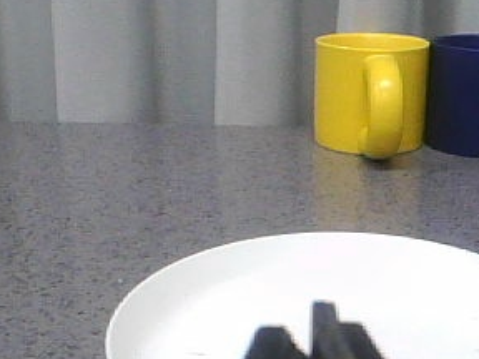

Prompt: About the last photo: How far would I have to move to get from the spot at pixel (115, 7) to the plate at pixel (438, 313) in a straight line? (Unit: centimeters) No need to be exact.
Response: Straight line: 44 centimetres.

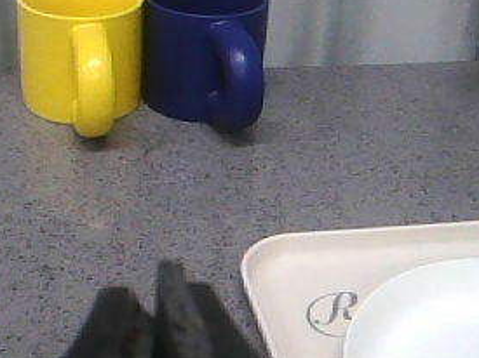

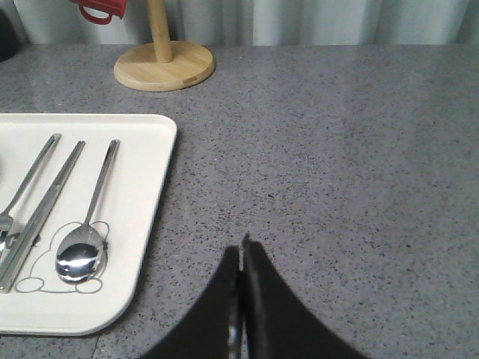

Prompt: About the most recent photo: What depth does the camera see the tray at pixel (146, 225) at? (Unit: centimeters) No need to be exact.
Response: That's 32 centimetres.

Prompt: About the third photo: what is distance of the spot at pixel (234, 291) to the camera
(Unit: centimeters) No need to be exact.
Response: 9 centimetres.

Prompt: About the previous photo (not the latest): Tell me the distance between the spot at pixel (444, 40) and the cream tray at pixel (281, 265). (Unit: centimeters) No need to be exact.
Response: 33 centimetres

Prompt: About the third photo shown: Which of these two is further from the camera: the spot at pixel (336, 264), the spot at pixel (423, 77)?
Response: The spot at pixel (423, 77) sits farther back.

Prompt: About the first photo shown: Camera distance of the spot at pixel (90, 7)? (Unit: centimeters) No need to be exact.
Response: Estimated at 69 centimetres.

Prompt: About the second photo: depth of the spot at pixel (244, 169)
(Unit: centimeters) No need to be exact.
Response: The spot at pixel (244, 169) sits about 55 centimetres away.

